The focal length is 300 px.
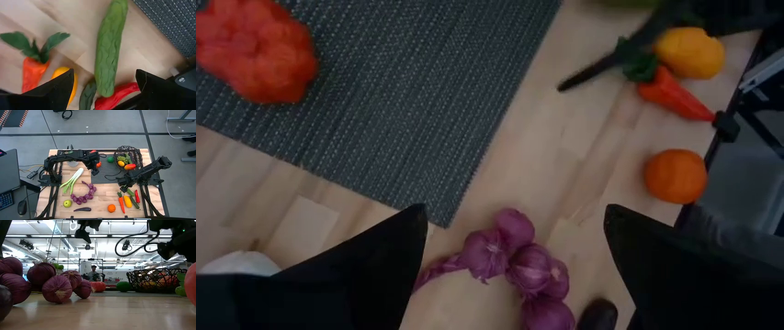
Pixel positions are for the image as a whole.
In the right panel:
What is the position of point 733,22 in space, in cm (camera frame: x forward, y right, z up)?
(24.9, 20.4, 12.3)

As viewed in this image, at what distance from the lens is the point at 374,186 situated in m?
0.302

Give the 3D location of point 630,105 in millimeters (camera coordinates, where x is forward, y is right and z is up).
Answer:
(406, 191, 85)

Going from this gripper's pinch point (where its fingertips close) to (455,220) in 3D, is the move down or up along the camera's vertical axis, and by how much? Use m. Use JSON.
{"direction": "down", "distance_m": 0.041}

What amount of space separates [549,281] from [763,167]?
2.422 metres

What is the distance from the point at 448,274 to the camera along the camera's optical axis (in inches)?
13.32

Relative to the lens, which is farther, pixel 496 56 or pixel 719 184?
pixel 719 184

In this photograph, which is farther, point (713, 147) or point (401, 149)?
point (713, 147)

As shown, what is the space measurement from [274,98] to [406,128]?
4.44 inches

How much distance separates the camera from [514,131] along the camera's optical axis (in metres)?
0.350

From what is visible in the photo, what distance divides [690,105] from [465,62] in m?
0.317

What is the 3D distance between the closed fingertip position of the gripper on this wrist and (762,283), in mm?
68

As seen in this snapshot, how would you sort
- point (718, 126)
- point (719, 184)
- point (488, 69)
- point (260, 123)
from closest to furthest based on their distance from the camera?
point (260, 123), point (488, 69), point (718, 126), point (719, 184)

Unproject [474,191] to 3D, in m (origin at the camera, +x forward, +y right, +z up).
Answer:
(0.340, -0.020, -0.028)

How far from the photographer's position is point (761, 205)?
201.1cm

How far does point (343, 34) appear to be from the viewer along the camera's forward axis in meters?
0.280

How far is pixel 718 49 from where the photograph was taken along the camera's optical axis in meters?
0.388

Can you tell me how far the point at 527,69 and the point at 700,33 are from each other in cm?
23.4

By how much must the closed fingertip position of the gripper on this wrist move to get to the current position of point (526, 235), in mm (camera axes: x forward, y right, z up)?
(208, 26, -53)

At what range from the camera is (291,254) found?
282 millimetres

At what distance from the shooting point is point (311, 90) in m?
0.276

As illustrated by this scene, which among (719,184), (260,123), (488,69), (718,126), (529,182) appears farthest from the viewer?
(719,184)

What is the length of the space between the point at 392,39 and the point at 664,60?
33.9 cm

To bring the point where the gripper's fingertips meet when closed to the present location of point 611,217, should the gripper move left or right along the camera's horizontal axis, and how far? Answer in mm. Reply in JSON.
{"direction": "right", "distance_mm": 31}

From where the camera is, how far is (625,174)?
1.358ft

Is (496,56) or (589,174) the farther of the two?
(589,174)

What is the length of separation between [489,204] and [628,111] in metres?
0.232
